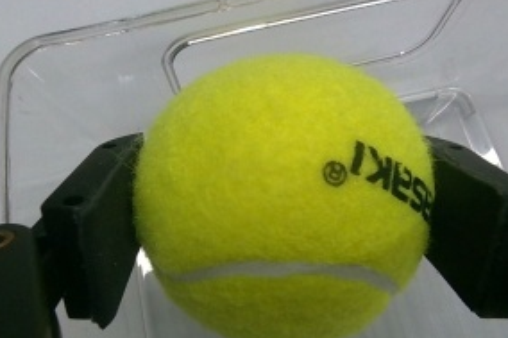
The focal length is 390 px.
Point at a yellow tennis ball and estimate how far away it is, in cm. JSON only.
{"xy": [285, 183], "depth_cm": 7.4}
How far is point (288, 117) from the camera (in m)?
0.08
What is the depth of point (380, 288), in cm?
8.4
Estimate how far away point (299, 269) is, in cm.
7.7
